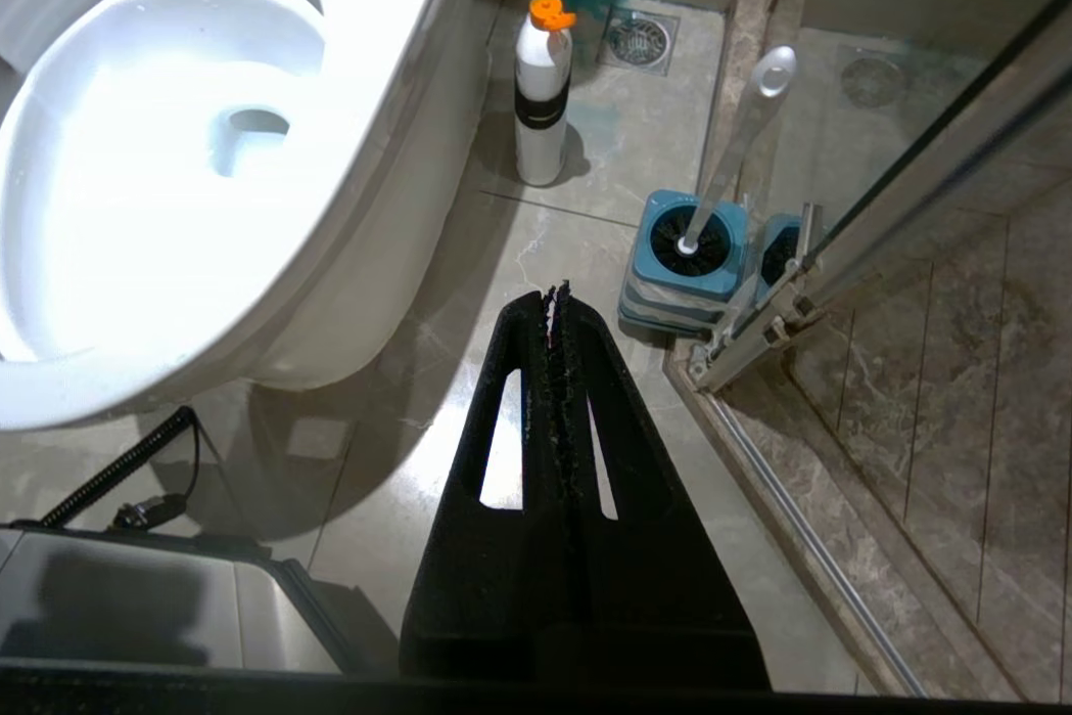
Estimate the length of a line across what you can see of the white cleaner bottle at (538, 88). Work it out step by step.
Physical size: about 5.6 cm
Endpoints: (515, 87), (568, 91)
Size in the image = sqrt((568 - 515)^2 + (91 - 87)^2) = 53 px
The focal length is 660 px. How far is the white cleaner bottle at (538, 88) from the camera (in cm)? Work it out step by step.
Depth = focal length * physical size / size in the image = 660 * 5.6 / 53 = 69.7 cm
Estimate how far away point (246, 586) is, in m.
0.51
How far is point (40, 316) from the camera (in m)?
0.50
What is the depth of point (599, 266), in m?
0.82
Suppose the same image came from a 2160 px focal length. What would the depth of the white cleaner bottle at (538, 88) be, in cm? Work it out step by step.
Depth = focal length * physical size / size in the image = 2160 * 5.6 / 53 = 228.2 cm
